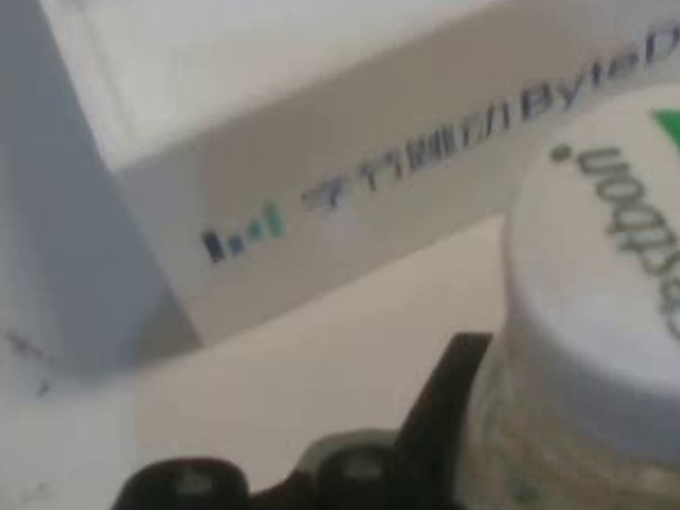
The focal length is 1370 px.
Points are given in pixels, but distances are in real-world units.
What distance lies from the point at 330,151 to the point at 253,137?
20 mm

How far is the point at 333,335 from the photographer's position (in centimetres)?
31.2

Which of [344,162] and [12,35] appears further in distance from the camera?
[12,35]

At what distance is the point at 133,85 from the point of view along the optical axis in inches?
14.28

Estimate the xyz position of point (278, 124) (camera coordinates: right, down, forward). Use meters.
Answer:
(-0.012, -0.026, 0.269)

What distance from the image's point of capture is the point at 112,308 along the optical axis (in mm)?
329

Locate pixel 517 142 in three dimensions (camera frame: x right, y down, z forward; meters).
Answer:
(0.040, -0.025, 0.304)

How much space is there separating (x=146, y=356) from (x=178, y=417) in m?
0.02

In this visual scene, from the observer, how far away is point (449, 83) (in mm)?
278

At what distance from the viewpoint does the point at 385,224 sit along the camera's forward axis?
30.7cm

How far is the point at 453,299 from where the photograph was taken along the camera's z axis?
313 millimetres

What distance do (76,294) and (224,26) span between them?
84mm

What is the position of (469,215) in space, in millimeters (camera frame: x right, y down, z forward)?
(30, -9, 317)

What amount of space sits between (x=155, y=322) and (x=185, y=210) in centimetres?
5.9

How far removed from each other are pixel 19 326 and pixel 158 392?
0.144 ft

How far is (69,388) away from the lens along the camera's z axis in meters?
0.32

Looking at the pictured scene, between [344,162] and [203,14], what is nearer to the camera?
[344,162]

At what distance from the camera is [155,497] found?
0.427 ft

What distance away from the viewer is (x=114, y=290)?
332mm

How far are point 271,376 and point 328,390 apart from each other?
13 millimetres
